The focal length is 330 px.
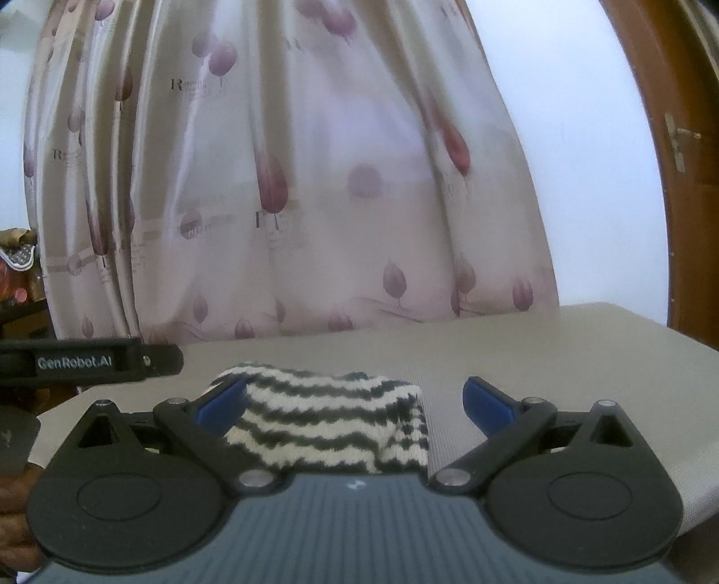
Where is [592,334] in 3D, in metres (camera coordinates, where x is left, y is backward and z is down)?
(-0.426, -0.503, 0.055)

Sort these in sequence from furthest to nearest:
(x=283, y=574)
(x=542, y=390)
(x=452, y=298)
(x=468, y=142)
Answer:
1. (x=452, y=298)
2. (x=468, y=142)
3. (x=542, y=390)
4. (x=283, y=574)

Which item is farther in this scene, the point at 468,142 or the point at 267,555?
the point at 468,142

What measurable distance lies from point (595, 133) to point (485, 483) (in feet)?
3.026

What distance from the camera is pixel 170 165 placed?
0.746 metres

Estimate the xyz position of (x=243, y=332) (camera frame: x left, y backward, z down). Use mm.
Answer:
(295, -830, 74)

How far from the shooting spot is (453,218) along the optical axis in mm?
663

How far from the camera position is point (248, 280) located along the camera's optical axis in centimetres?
79.5

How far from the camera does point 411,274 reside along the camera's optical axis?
74.8cm

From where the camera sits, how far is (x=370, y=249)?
74.6 centimetres

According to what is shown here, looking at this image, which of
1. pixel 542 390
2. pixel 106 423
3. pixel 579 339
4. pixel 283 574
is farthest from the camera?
pixel 579 339

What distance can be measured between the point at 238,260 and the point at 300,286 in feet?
0.592

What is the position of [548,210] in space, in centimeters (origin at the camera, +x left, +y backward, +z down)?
(-44.4, -67.7, -22.0)

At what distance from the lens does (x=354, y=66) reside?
64.0 centimetres

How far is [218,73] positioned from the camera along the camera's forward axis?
0.720 meters

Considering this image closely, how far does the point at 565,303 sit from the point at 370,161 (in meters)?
0.579

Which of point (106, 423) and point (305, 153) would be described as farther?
point (305, 153)

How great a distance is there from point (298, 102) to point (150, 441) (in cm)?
77.4

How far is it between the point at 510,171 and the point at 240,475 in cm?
77.0

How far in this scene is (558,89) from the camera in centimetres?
59.9

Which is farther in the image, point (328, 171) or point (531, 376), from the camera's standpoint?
point (328, 171)

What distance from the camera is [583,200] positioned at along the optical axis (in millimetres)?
658

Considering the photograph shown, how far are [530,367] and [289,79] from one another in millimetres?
768
